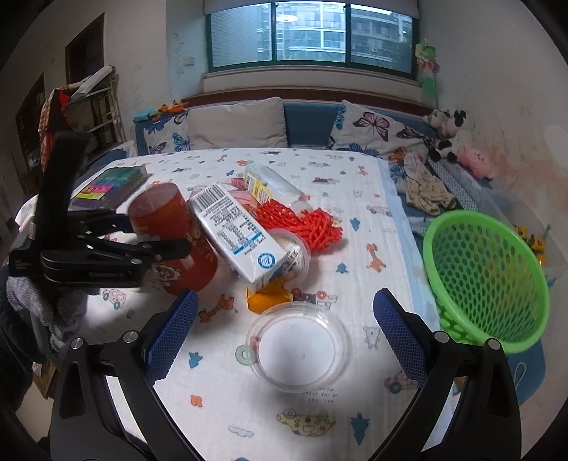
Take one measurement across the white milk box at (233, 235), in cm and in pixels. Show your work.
Actual size ≈ 4.4 cm
Edge pixels: (218, 251), (252, 217)
Size in the image = √((252 − 218)² + (251 − 217)²) = 48 px
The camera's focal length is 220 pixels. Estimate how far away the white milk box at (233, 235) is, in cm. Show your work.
Distance = focal length × actual size ÷ size in the image = 220 × 4.4 ÷ 48 = 20.2 cm
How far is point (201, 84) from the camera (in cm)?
165.2
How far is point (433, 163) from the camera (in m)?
1.039
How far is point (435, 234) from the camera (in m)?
0.277
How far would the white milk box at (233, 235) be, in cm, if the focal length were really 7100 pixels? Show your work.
Distance = focal length × actual size ÷ size in the image = 7100 × 4.4 ÷ 48 = 650.8 cm
